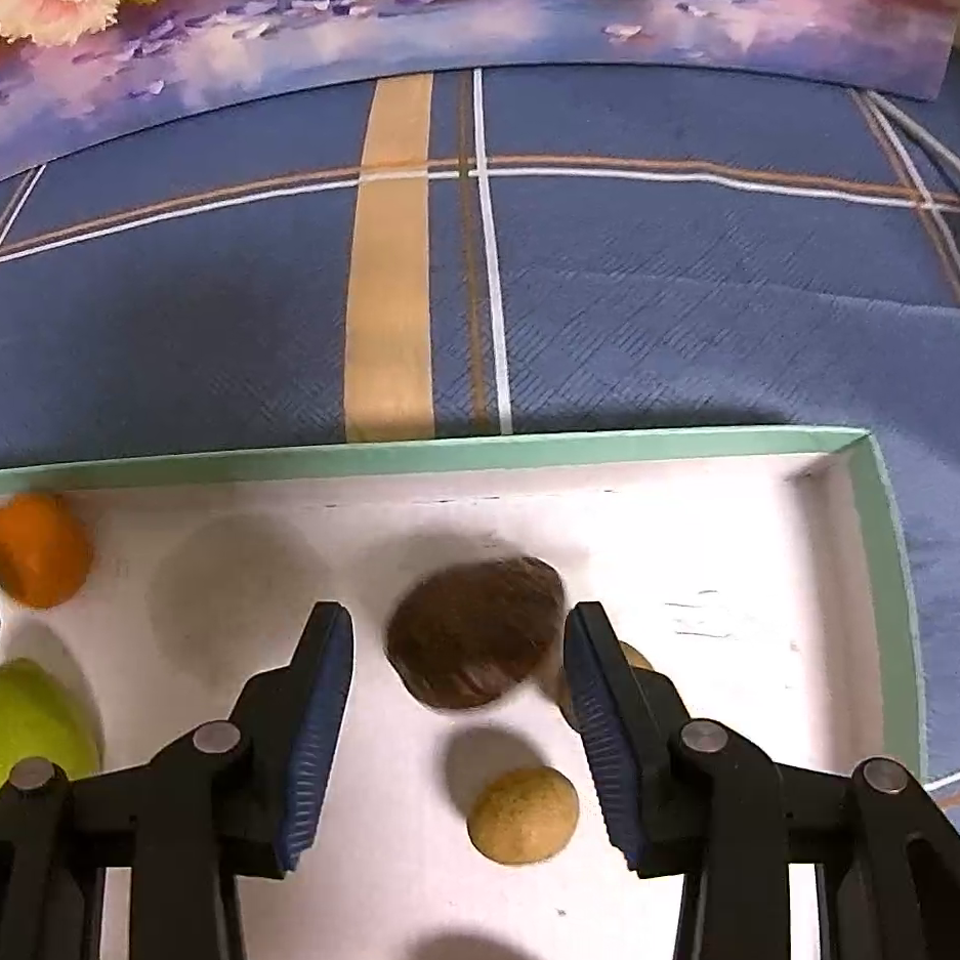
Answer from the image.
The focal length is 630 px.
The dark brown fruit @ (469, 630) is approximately 3.1 centimetres in width.
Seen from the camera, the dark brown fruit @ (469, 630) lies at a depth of 13.4 centimetres.
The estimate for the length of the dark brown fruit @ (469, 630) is 4.4 centimetres.
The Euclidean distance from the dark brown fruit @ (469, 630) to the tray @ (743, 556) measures 8.3 centimetres.
